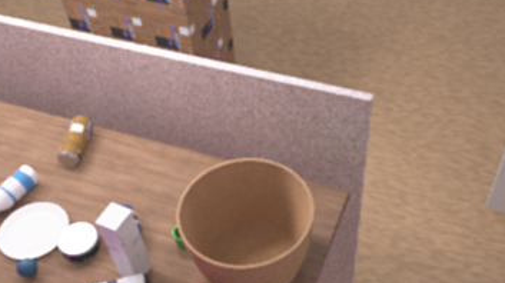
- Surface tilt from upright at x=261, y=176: 6 degrees
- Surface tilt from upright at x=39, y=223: 90 degrees
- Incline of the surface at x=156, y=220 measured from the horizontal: 0 degrees
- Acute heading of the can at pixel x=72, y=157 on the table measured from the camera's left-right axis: 84 degrees
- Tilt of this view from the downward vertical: 44 degrees
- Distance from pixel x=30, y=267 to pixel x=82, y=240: 114 millimetres
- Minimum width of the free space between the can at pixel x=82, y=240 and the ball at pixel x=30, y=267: 51 millimetres
